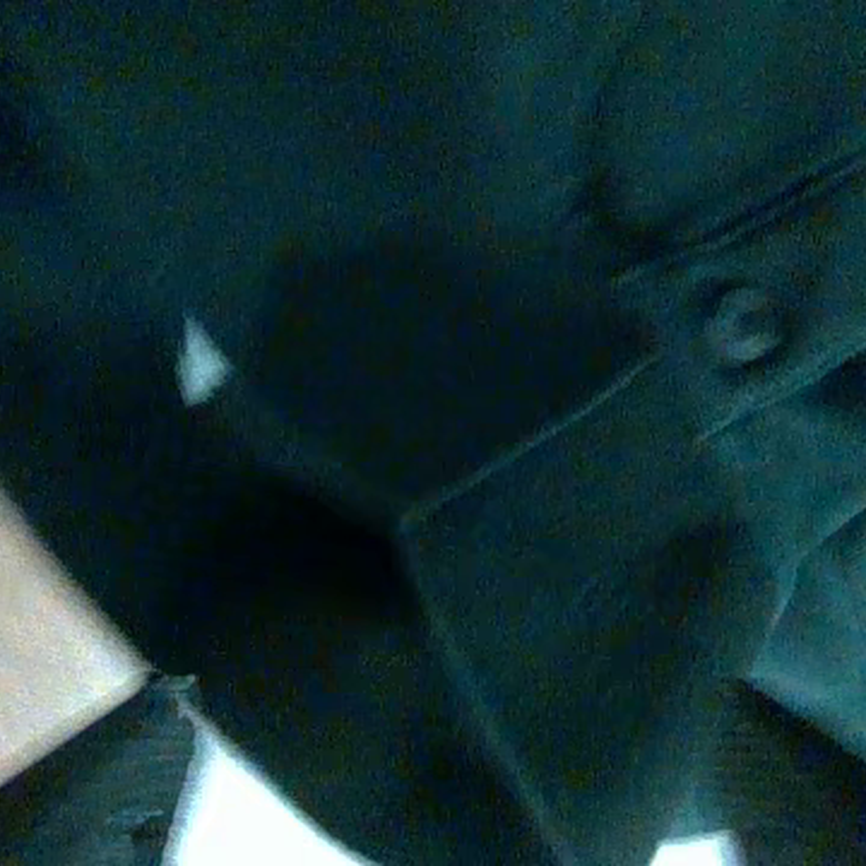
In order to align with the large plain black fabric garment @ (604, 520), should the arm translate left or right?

Right, no doubt.

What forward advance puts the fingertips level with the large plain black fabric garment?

Estimated 0.033 m.

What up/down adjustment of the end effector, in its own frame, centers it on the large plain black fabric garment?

That's 0.008 m up, gripper frame.

